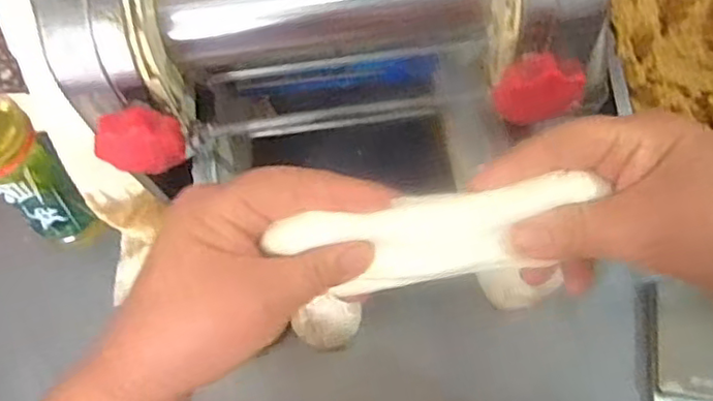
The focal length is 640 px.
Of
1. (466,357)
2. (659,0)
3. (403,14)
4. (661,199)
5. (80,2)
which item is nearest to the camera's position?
(661,199)

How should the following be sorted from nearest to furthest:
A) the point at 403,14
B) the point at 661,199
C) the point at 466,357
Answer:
the point at 661,199 < the point at 403,14 < the point at 466,357

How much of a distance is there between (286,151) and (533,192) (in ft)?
1.34

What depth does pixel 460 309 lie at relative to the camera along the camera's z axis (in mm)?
615

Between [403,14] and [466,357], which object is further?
[466,357]

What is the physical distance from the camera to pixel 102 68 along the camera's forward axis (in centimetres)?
32.2

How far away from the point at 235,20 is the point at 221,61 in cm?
3.5

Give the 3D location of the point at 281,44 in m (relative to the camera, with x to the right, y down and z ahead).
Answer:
(-0.046, -0.096, 0.393)

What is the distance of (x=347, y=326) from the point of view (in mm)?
570

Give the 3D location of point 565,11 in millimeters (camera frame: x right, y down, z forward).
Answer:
(103, -93, 316)

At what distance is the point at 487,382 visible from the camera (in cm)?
59.5

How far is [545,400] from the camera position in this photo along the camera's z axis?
57.7cm

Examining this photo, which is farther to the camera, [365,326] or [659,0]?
[365,326]

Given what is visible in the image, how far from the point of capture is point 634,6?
1.769ft

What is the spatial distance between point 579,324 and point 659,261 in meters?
0.35

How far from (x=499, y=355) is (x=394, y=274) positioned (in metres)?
0.35

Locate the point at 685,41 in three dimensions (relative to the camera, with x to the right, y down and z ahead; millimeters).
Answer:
(279, -134, 542)

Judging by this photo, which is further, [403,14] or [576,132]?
[403,14]

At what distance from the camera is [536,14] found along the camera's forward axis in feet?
1.04

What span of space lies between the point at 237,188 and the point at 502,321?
413mm

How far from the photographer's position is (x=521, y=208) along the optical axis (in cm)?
28.1

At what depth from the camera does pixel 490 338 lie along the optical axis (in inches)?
23.82

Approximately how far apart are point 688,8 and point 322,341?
1.360ft
